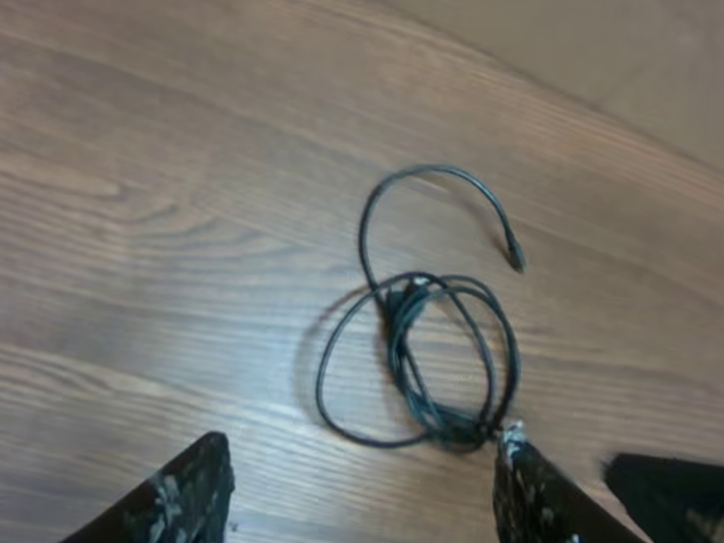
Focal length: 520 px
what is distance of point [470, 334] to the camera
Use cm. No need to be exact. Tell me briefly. 44 cm or so.
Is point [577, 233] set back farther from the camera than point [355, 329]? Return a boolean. true
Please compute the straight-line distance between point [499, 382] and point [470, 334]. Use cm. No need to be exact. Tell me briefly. Looks like 5 cm.
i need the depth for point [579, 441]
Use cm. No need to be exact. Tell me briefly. Depth: 45 cm.
